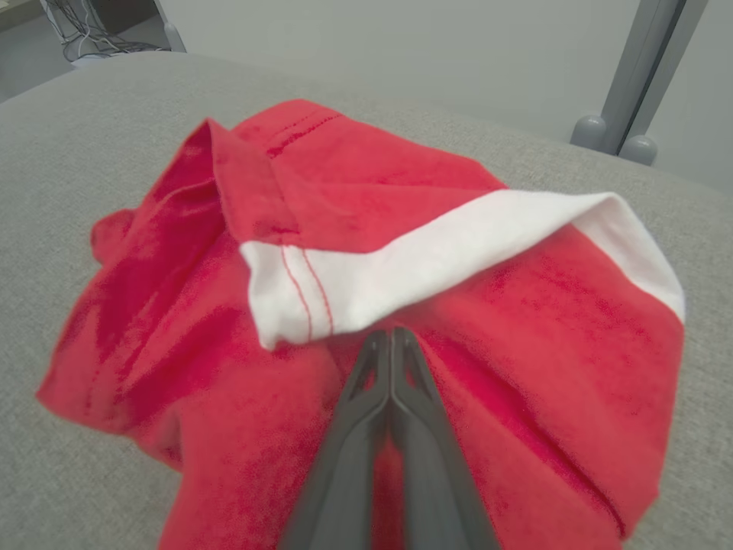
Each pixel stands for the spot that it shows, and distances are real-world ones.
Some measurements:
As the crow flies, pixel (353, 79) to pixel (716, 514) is 0.747 metres.
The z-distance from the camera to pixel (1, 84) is 1.872 metres.
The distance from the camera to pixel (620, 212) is 0.108 metres.
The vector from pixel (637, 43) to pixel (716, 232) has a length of 0.363 metres.
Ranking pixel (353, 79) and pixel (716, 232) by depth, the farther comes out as pixel (353, 79).
